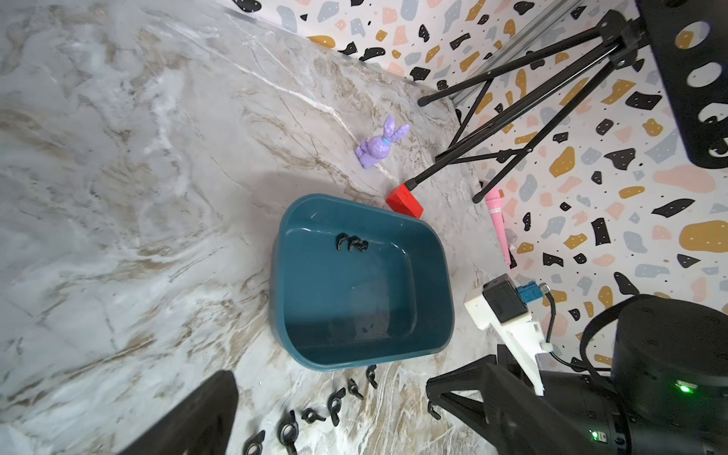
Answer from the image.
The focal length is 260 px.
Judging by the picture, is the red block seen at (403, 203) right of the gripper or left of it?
Right
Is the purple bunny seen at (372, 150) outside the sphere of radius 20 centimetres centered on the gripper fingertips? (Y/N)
Y
